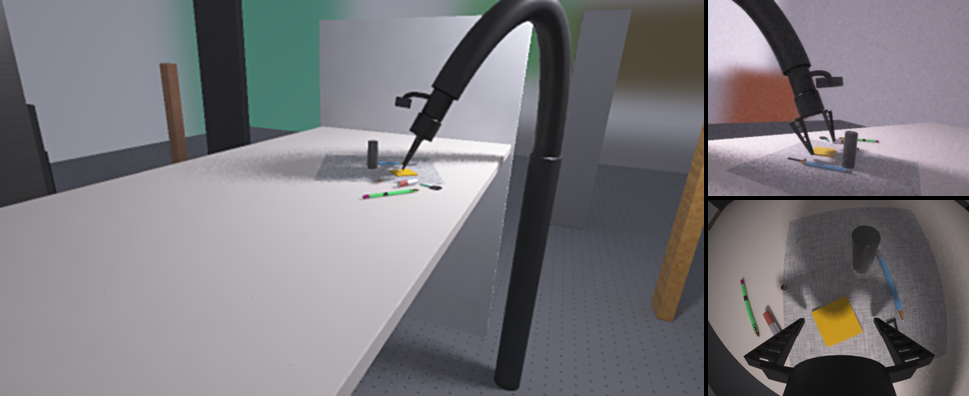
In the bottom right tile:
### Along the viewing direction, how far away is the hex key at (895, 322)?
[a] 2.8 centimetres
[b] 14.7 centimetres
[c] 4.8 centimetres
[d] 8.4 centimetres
[b]

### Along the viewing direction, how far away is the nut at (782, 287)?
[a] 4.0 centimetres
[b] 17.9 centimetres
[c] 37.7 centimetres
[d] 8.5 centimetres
[b]

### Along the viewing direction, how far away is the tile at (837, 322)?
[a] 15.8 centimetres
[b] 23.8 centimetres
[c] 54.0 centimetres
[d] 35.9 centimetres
[a]

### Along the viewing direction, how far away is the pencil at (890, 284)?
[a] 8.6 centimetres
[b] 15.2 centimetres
[b]

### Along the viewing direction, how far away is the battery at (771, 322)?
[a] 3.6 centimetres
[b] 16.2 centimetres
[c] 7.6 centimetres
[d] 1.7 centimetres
[b]

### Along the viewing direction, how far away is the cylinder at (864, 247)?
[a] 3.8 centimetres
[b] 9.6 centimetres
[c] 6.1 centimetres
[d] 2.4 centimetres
[b]

